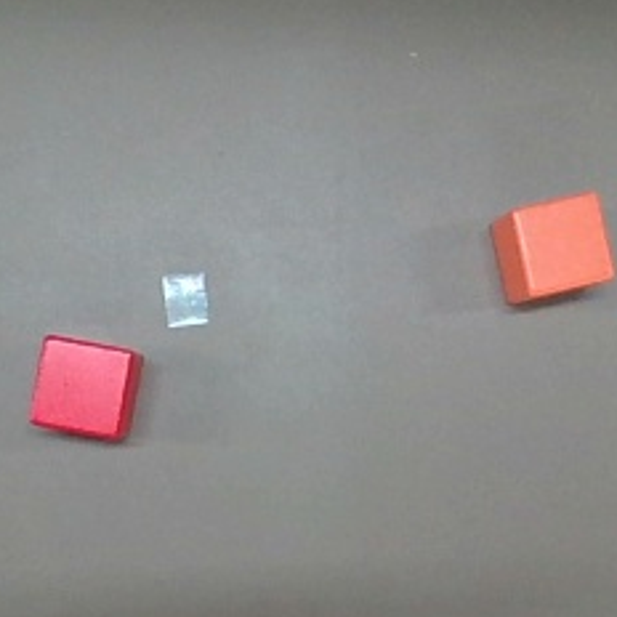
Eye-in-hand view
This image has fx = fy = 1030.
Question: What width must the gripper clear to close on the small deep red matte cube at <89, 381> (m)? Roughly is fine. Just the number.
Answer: 0.05

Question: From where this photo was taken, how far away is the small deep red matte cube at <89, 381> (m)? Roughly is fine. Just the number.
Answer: 0.55

